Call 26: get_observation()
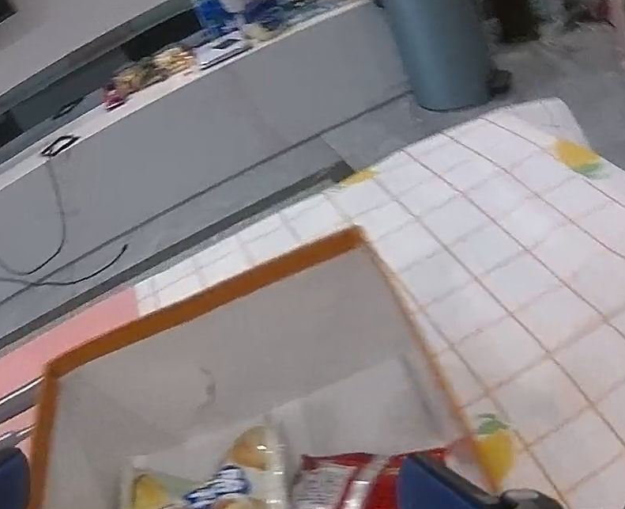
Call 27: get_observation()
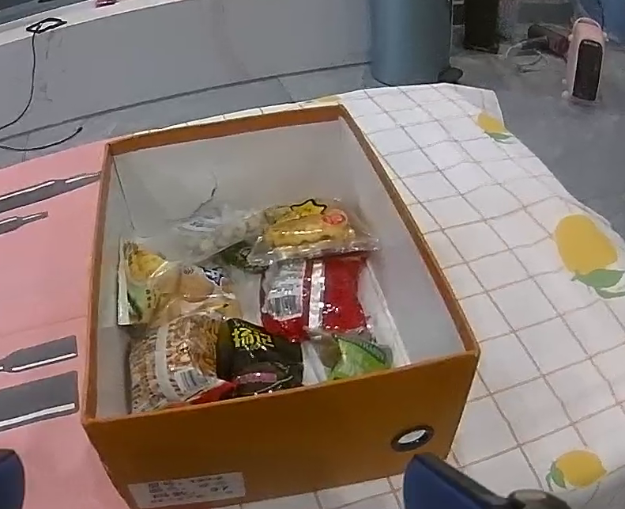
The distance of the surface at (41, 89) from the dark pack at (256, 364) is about 1428 millimetres.
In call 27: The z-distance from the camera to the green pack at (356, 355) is 387 millimetres.
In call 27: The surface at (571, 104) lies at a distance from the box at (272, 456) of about 1614 millimetres.
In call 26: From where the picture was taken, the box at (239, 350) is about 360 millimetres away.
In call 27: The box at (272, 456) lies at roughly 318 millimetres from the camera.
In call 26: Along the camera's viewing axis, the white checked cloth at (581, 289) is 383 millimetres out.
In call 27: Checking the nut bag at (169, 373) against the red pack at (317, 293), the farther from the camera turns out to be the red pack.
